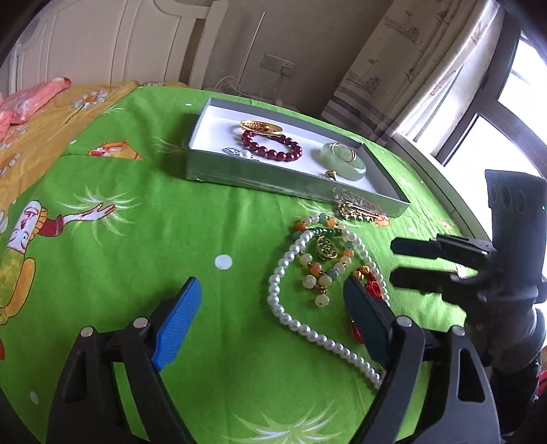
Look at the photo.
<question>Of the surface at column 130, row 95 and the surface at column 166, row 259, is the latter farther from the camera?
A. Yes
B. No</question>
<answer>B</answer>
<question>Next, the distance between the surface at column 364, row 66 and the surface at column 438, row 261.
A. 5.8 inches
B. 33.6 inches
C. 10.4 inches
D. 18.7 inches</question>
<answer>B</answer>
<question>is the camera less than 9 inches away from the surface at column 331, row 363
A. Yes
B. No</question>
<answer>A</answer>
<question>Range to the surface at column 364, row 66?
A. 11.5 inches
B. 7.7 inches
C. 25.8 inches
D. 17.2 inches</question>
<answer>C</answer>
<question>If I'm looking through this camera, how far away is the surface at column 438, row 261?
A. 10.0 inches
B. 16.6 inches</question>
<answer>A</answer>
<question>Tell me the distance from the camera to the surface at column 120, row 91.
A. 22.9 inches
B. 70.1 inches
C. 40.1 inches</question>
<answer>A</answer>
